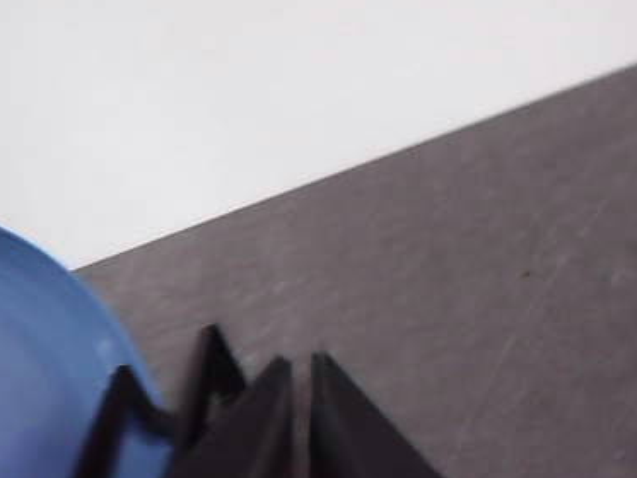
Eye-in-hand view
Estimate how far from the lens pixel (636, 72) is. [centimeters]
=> about 68.2 cm
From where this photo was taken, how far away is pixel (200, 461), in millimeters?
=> about 89 mm
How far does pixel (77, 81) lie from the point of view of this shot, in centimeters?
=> about 71.2 cm
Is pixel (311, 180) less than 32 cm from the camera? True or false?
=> false
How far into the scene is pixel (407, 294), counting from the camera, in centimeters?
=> about 50.6 cm
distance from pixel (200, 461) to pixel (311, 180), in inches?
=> about 26.3 in
